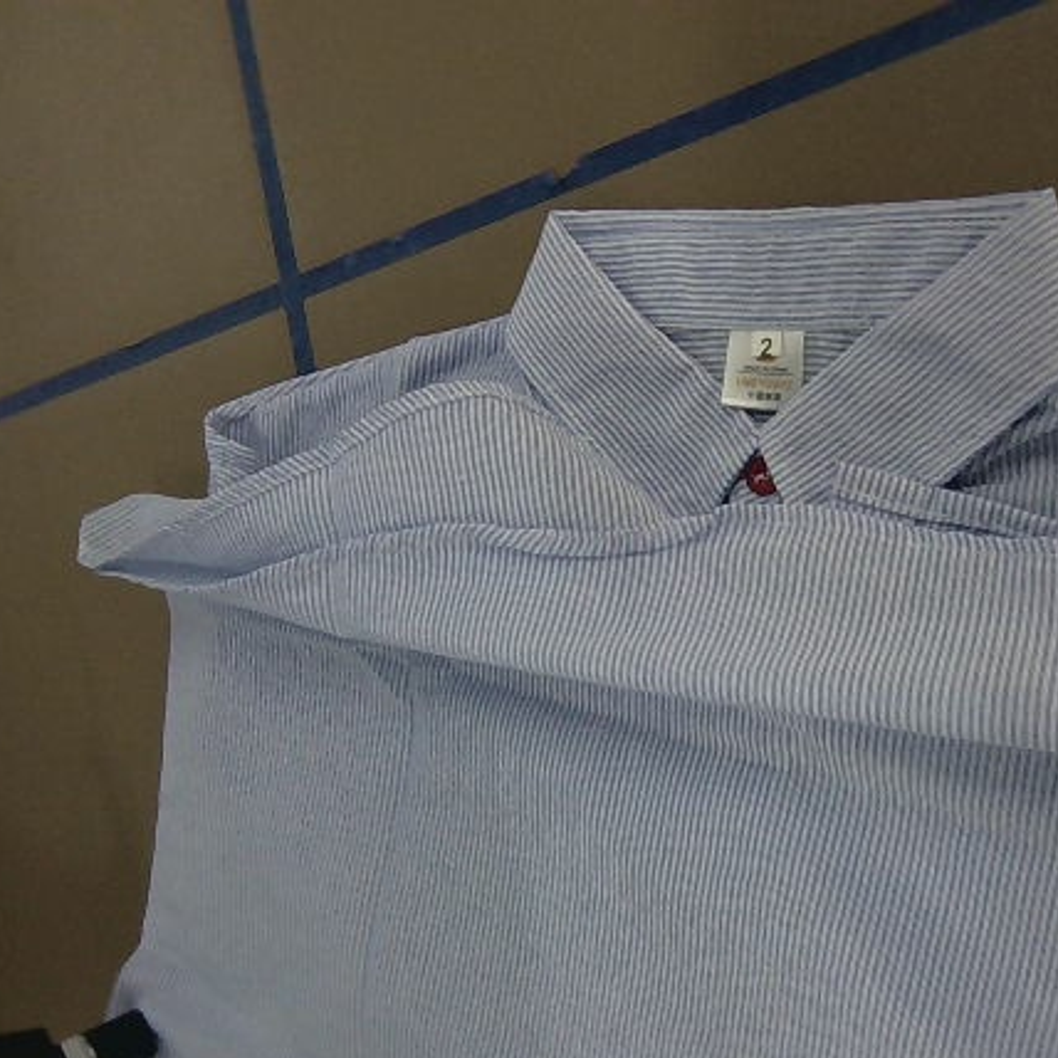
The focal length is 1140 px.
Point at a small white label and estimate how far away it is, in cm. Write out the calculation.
Location: (762, 372)
Endpoints: (762, 330), (762, 409)
Size in the image = 409 − 330 = 79 px
True size ≈ 2.4 cm
Depth = focal length × true size / size in the image = 1140 × 2.4 / 79 = 34.6 cm
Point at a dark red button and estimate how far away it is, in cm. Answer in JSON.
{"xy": [757, 475], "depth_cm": 34.5}
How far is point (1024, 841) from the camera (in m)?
0.31
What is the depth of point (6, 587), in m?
0.52
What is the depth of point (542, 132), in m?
0.38
